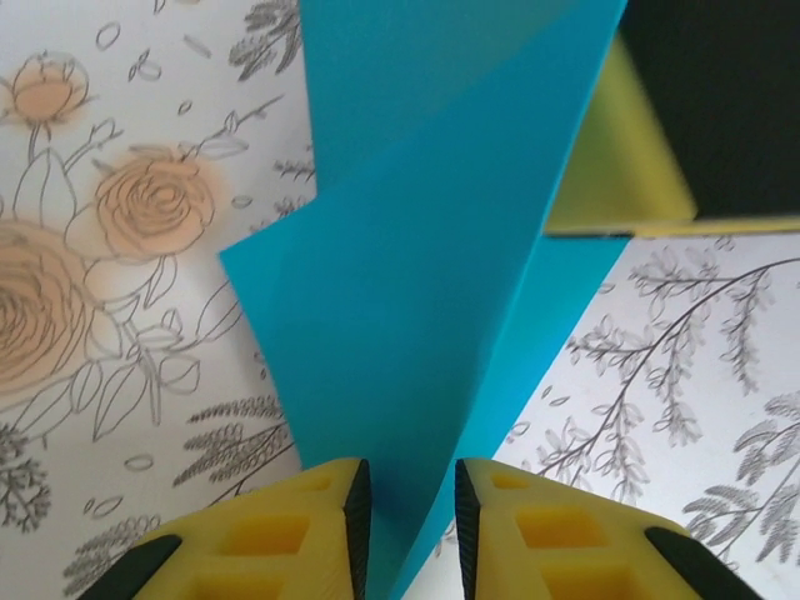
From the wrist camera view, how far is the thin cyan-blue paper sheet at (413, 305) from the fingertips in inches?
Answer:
1.3 in
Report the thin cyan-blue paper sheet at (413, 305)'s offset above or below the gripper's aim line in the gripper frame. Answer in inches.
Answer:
1.0 in up
